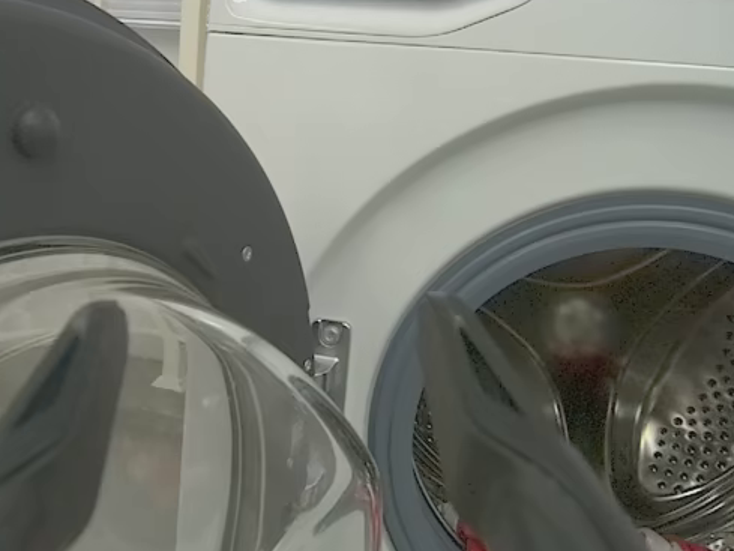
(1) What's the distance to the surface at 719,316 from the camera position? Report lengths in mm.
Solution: 811
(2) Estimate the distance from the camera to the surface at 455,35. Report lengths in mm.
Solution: 445
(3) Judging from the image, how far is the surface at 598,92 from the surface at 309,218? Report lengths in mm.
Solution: 192
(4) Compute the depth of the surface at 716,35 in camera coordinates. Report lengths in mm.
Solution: 421
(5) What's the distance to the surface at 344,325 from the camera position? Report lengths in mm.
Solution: 502
